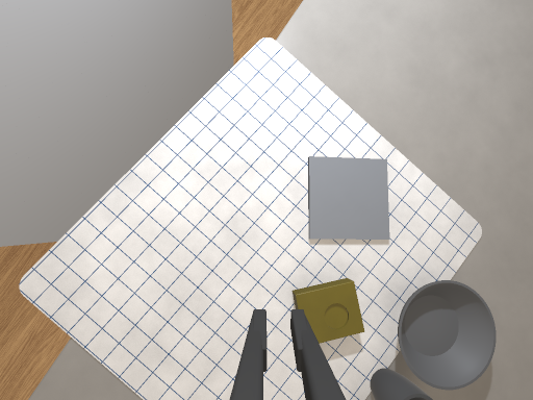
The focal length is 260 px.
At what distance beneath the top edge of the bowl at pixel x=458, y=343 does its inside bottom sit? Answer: about 2.5 cm
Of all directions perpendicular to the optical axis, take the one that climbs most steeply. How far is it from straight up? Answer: about 82°
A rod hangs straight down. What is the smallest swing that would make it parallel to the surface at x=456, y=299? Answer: about 45°
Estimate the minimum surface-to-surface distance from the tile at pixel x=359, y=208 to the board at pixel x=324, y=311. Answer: about 4.6 cm
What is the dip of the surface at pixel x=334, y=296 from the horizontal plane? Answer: about 0°
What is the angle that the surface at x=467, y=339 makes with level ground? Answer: about 45°
